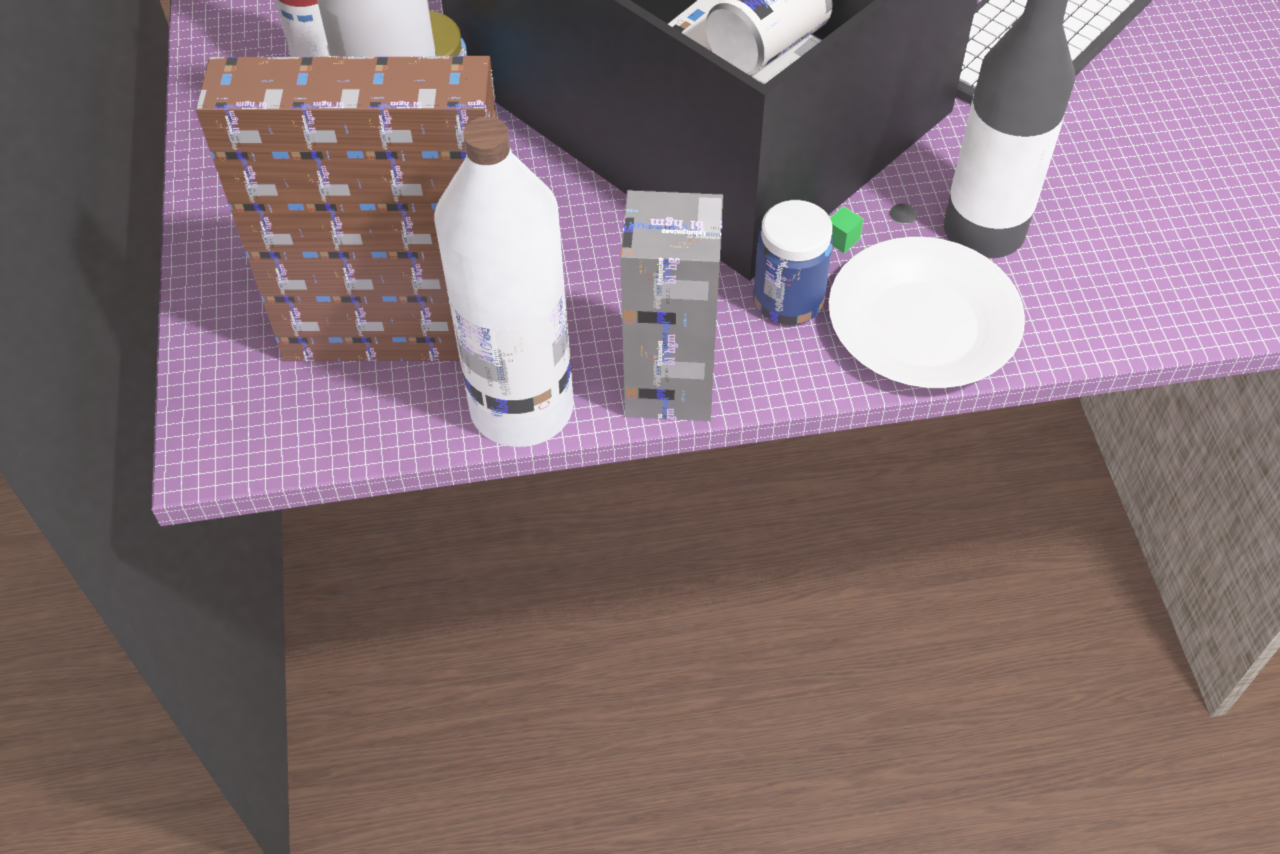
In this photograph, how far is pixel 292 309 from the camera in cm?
118.3

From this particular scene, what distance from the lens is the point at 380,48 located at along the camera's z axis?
1168 mm

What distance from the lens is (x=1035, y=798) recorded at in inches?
74.19

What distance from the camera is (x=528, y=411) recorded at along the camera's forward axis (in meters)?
1.150

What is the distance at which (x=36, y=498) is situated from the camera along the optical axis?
1105mm

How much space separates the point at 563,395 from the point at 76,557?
1.387 feet

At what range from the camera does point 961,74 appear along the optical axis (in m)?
1.414

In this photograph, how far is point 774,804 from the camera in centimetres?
188.3

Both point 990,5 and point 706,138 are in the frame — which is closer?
point 706,138

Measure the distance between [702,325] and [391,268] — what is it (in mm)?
253

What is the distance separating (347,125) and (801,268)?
39.2 centimetres

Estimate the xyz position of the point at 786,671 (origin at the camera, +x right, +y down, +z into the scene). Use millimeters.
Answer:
(203, 339, 1990)

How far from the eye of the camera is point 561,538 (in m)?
2.114

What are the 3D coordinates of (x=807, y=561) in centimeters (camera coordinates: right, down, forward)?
(24.4, 19.6, 208.9)

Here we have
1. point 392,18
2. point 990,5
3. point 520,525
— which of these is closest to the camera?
point 392,18

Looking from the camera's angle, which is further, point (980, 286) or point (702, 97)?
point (980, 286)

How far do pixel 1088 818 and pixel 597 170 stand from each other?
1.101 meters
